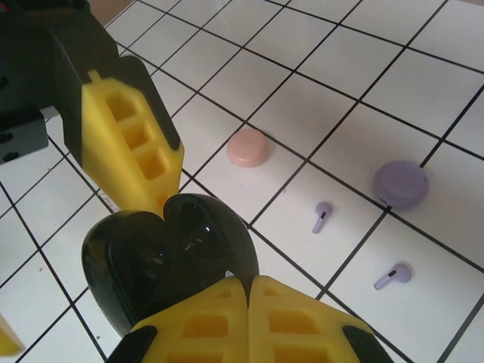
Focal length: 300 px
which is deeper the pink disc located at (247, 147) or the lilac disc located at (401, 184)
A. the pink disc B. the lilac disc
A. the pink disc
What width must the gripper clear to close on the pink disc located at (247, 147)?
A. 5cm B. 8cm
A. 5cm
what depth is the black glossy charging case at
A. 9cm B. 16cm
A. 9cm
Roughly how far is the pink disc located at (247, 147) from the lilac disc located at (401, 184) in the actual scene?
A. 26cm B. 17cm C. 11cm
B. 17cm
